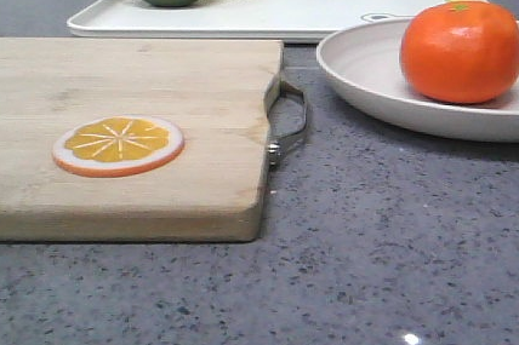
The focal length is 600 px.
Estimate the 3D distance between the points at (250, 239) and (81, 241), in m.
0.066
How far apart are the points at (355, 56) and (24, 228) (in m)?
0.263
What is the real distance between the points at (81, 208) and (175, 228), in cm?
3.6
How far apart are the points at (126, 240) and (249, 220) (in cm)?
4.8
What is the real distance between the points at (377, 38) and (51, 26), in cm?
52.0
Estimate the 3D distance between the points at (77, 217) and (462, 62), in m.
0.212
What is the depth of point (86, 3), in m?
0.761
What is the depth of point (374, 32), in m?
0.447
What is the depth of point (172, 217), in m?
0.230
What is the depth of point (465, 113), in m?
0.286
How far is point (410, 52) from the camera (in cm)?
34.6
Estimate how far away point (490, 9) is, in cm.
34.4
